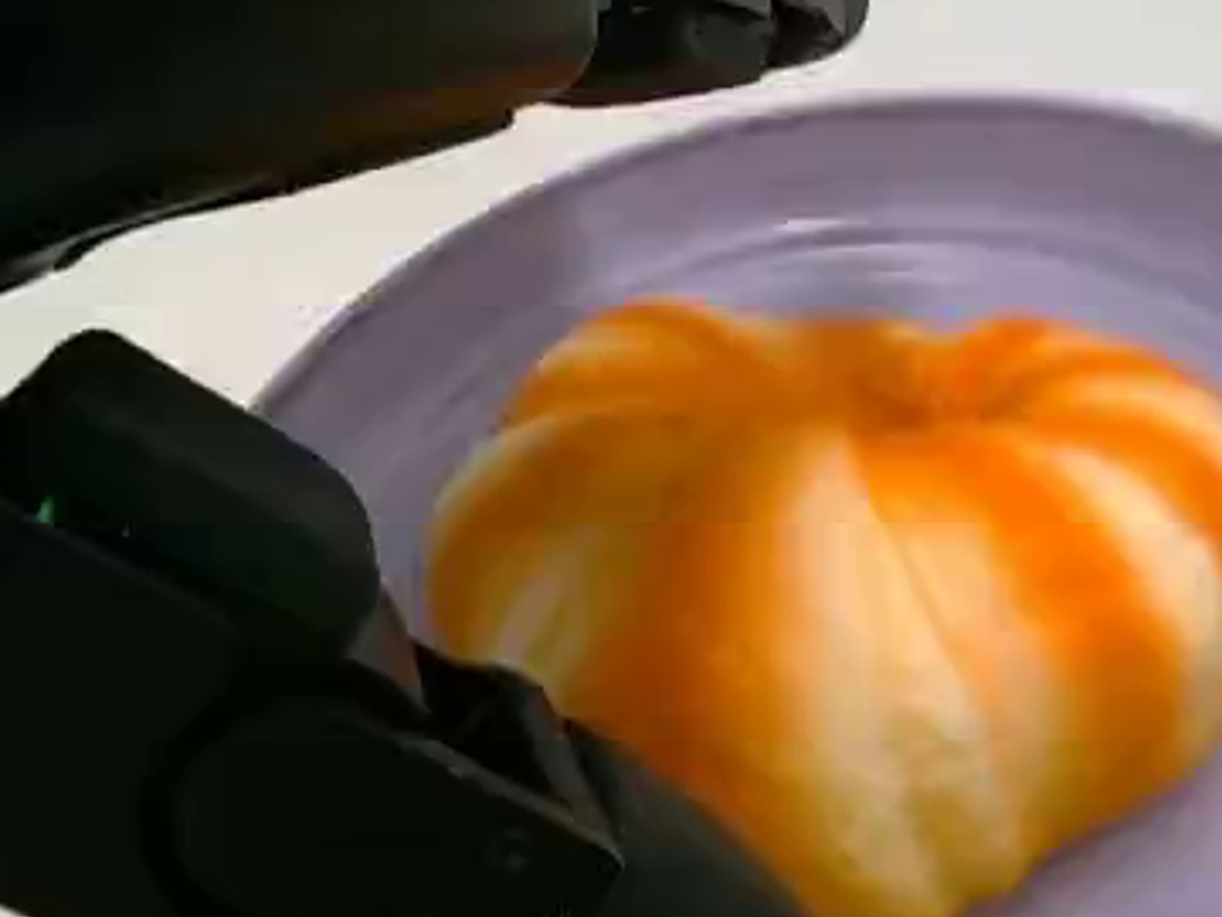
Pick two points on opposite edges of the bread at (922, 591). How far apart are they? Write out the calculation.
Real span ≈ 9.8 cm
Endpoints: (581, 324), (1171, 787)
Span in pixels = sqrt((1171 - 581)^2 + (787 - 324)^2) = 750 px
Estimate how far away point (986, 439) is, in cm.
15.1
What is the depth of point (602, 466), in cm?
15.9
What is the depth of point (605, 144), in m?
0.28
